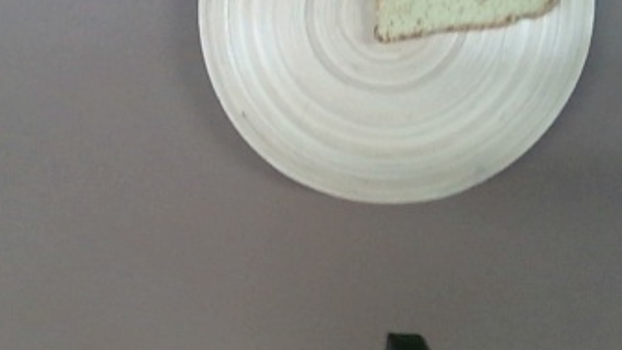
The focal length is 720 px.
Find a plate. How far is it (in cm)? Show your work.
Pixel: (363, 119)
Edges: (199, 7), (593, 7)
Size in pixels = 593 - 199 = 394 px
Actual size: about 29.9 cm
Distance from the camera = focal length * actual size / size in pixels = 720 * 29.9 / 394 = 54.6 cm
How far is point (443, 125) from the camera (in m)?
0.577
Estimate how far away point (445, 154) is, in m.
0.575
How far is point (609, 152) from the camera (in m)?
0.590
